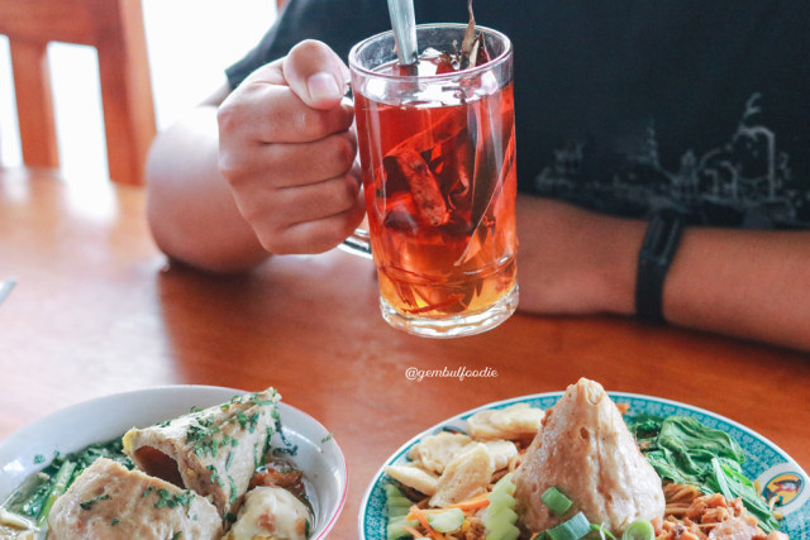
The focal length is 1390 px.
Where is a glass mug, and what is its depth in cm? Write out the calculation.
Position in the image: (438, 184)
Opposite edges: (425, 27), (451, 335)
Size in pixels = √((451 - 425)² + (335 - 27)²) = 309 px
Real size ≈ 13.3 cm
Depth = focal length · real size / size in pixels = 1390 · 13.3 / 309 = 59.8 cm
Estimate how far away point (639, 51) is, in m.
0.875
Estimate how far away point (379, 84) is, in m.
0.582
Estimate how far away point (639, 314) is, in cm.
81.2
